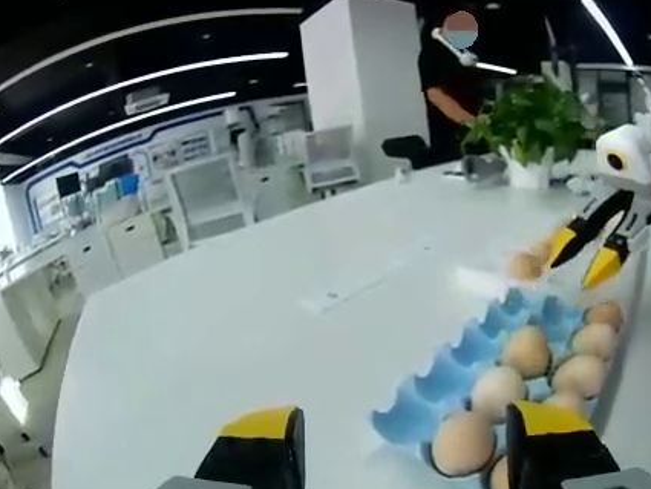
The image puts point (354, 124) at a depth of 3.36 metres.
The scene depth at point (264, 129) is 7.26 metres.
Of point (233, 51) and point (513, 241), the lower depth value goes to point (513, 241).
